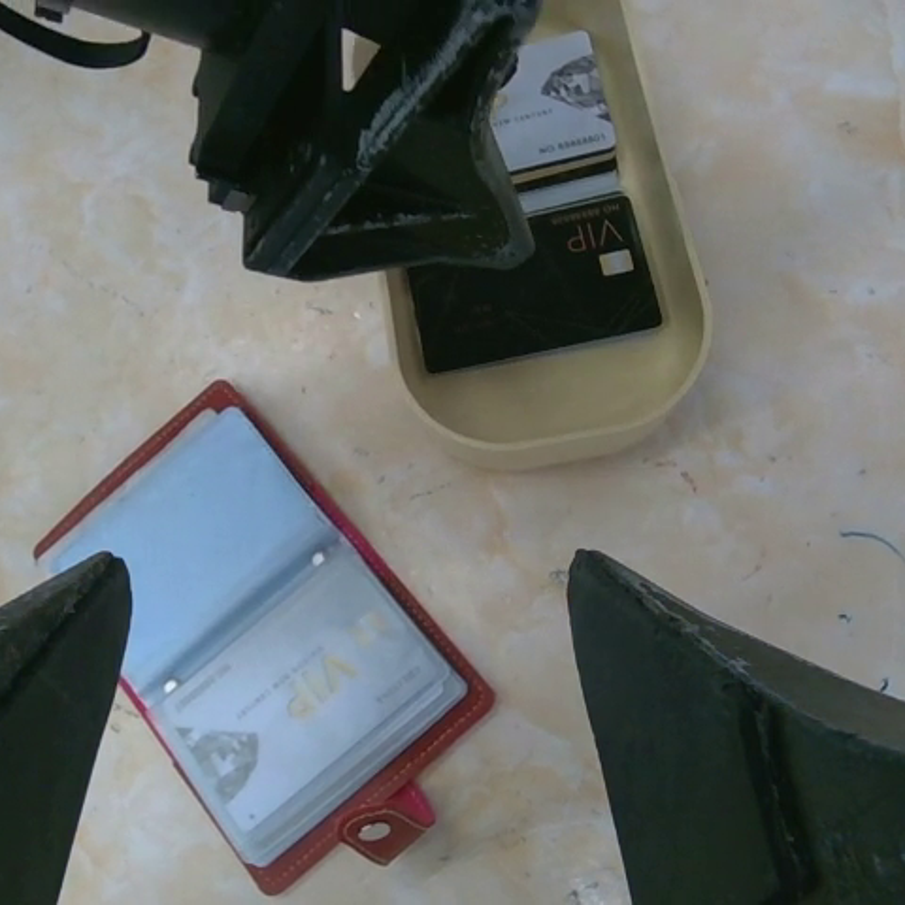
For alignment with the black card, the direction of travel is right.
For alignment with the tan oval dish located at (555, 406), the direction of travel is right.
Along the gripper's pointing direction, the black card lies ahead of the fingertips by fifteen centimetres.
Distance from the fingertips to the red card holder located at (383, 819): thirteen centimetres.
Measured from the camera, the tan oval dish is thirty centimetres away.
